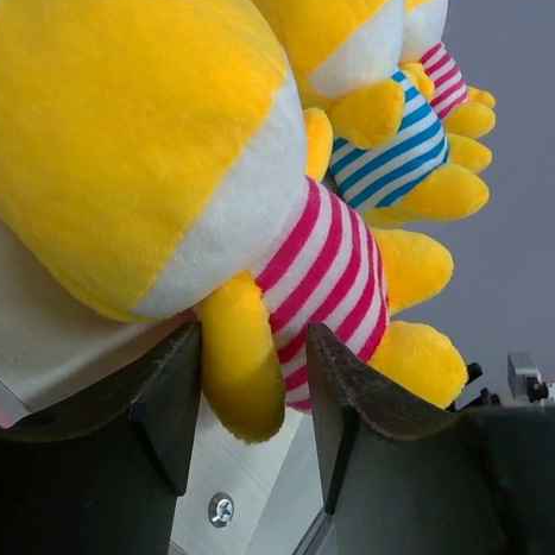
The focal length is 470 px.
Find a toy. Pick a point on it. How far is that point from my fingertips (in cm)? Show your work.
Where the fingertips would meet: pixel (254, 327), depth ≈ 14.9 cm
Toy: pixel (149, 180), depth ≈ 10.9 cm
Ahead = object depth - fingertip depth = 10.9 - 14.9 = -4.0 cm
Right of the fingertips ≈ -2.3 cm
Down from the fingertips ≈ -3.9 cm
Total distance = √(ahead² + right² + down²) = √((-4.0)² + (-2.3)² + (-3.9)²) = 6.0 cm
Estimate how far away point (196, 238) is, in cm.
11.7
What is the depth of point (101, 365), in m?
0.154
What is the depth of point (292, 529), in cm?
67.1
